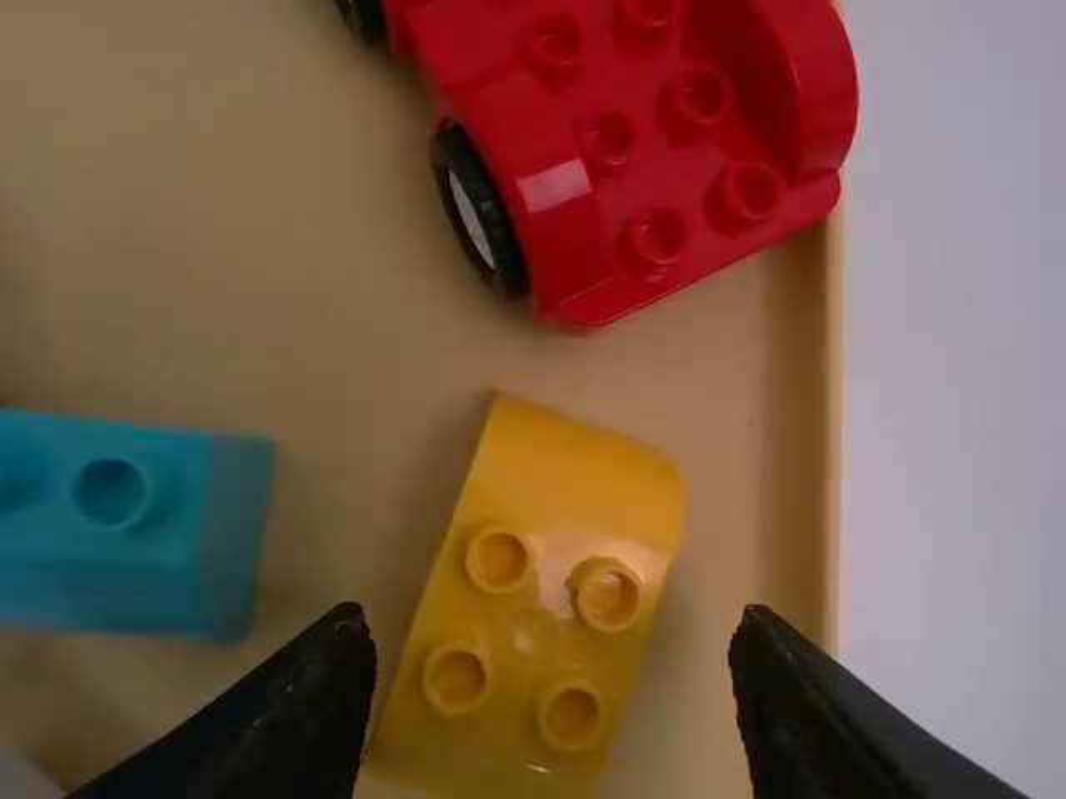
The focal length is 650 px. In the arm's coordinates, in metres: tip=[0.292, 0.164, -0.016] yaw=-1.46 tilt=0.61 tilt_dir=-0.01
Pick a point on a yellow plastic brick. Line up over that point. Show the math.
Yellow plastic brick: pixel (533, 626)
Spot straight below the gripper: (550, 641)
Error right in the picture ≈ -0.003 m
Error up in the picture ≈ 0.003 m
Picture right, in the arm's axes = (cos(yaw), sin(yaw)) = (cos(-1.46), sin(-1.46)) = (0.111, -0.994)
Picture up, in the arm's axes = (-sin(yaw), cos(yaw)) = (0.994, 0.111)
Move = error right × picture right + error up × picture up = -0.003 × (0.111, -0.994) + 0.003 × (0.994, 0.111) = (0.003, 0.003) m
Goal = tip + move = (0.292, 0.164) + (0.003, 0.003) = (0.295, 0.167) m
Length of the move = √(0.003² + 0.003²) = 0.004 m
Already lined up (within 0.02 m)? 0.004 < 0.02, so yes
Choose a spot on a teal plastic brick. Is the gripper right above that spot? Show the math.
Teal plastic brick: pixel (140, 525)
Spot straight below the gripper: (550, 641)
Error right in the picture ≈ -0.050 m
Error up in the picture ≈ 0.018 m
Picture right, in the arm's axes = (cos(yaw), sin(yaw)) = (cos(-1.46), sin(-1.46)) = (0.111, -0.994)
Picture up, in the arm's axes = (-sin(yaw), cos(yaw)) = (0.994, 0.111)
Move = error right × picture right + error up × picture up = -0.050 × (0.111, -0.994) + 0.018 × (0.994, 0.111) = (0.012, 0.052) m
Goal = tip + move = (0.292, 0.164) + (0.012, 0.052) = (0.304, 0.216) m
Length of the move = √(0.012² + 0.052²) = 0.053 m
Lined up (within 0.02 m)? 0.053 ≥ 0.02, so no
